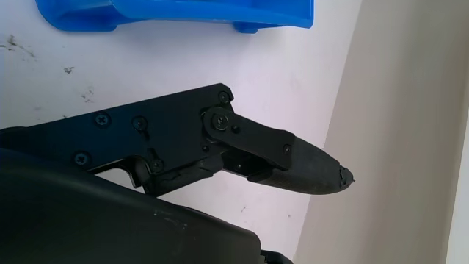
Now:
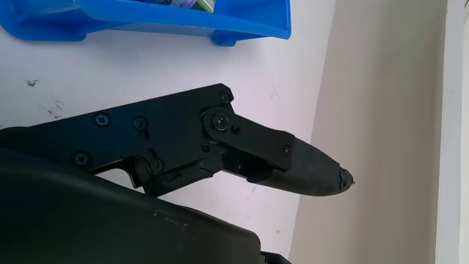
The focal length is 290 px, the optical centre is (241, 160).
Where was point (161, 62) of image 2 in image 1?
[185, 50]
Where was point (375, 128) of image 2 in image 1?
[395, 120]
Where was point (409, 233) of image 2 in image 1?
[422, 227]
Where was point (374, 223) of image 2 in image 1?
[387, 216]
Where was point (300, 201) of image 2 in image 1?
hidden
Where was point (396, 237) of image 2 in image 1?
[408, 230]
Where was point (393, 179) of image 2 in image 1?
[410, 173]
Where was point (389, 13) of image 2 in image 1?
[420, 0]
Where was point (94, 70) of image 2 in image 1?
[122, 58]
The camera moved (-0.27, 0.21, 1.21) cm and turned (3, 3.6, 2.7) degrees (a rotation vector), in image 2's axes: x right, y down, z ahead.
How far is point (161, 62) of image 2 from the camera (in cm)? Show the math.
Same point in image 1: (185, 50)
Lens distortion: small
Corrected for the turn = (185, 50) rotated by (-3, -3.6, -2.7) degrees = (162, 69)
Parallax in y = 69 - 62 = 7 px, too small to triangulate
Depth ~ 23.6 cm
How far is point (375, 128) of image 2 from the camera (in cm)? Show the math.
Same point in image 1: (395, 120)
Lens distortion: small
Corrected for the turn = (395, 120) rotated by (-3, -3.6, -2.7) degrees = (370, 130)
Parallax in x = 370 - 375 = -5 px, too small to triangulate
Depth ~ 54.0 cm
